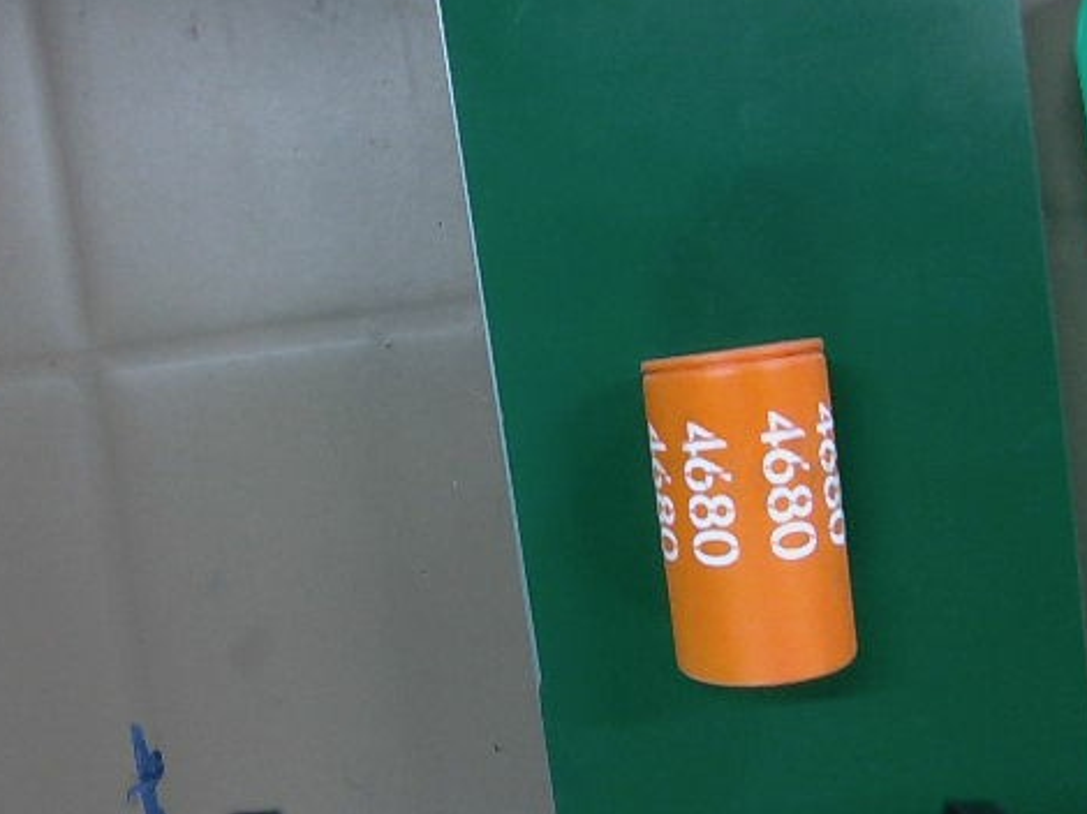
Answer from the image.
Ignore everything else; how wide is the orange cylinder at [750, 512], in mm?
Around 46 millimetres.
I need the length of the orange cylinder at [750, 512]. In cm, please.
Around 8.4 centimetres.
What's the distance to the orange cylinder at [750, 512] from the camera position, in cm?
Around 25.8 centimetres.
